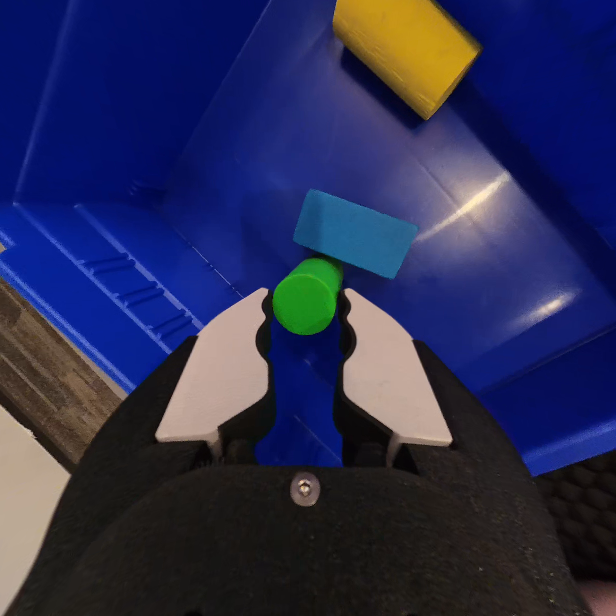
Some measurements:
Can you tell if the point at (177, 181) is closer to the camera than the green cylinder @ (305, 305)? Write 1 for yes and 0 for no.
0
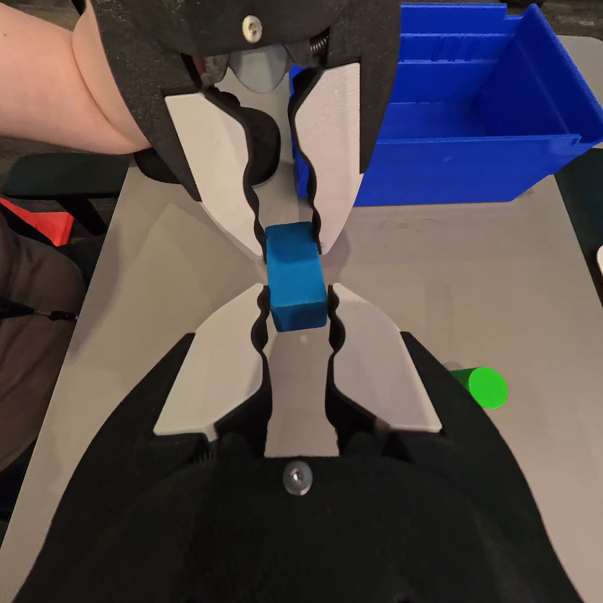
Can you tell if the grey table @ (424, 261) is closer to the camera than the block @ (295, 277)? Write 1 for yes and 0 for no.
0
